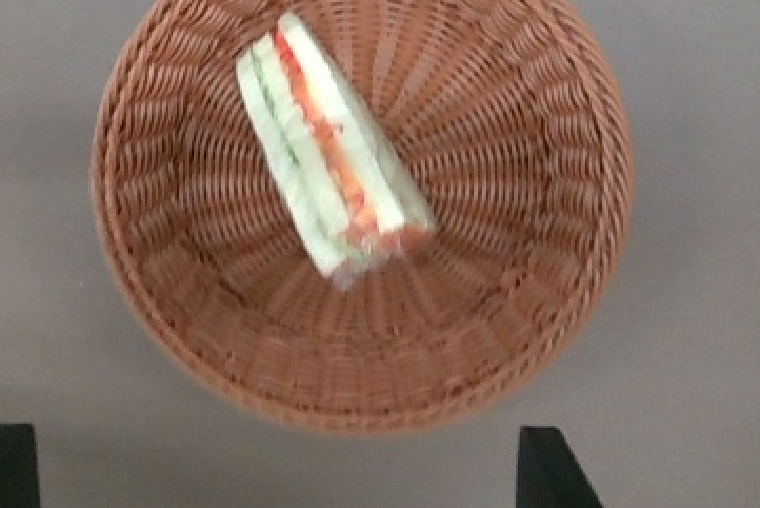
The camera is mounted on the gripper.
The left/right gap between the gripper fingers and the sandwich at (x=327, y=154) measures 5 millimeters right.
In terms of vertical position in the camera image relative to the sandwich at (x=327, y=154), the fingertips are further down.
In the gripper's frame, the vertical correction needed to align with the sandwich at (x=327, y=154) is 24 millimeters up.
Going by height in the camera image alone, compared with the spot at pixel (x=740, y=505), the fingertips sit higher.
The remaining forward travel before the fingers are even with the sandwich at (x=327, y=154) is 236 millimeters.
